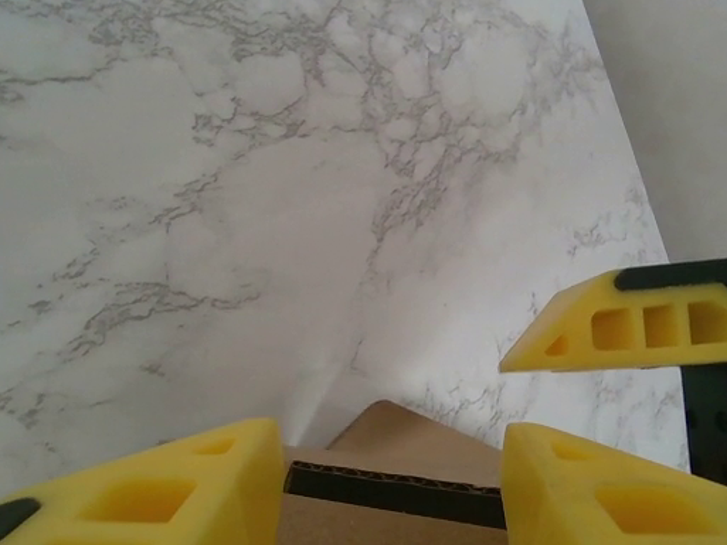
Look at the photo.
Operator: Camera-to-pixel (x=245, y=474) range? A rough figure will do. Use a full sentence.
Robot: Pixel (x=245, y=474) lies at roughly 7 cm from the camera.
Operator: Quick one: depth of pixel (x=124, y=196)? A rough figure will do. Use a full sentence.
Robot: The distance from the camera to pixel (x=124, y=196) is 18 cm.
Operator: Depth reading at pixel (x=472, y=12)? A rough figure will do. Use a full sentence.
Robot: Pixel (x=472, y=12) is at a depth of 35 cm.
Operator: I'd like the distance from the camera to pixel (x=98, y=20). A rough figure will do. Use a full sentence.
Robot: From the lens, pixel (x=98, y=20) is about 18 cm away.
Operator: camera to pixel (x=654, y=532) distance pls
A rough figure will do. Use a full sentence.
Robot: The camera depth at pixel (x=654, y=532) is 7 cm.
Operator: So is pixel (x=213, y=482) further from the camera than 9 cm, would you say?
Robot: Nope
Operator: Say whether pixel (x=384, y=258) is located less than 40 cm from the camera that shot this.
Robot: Yep
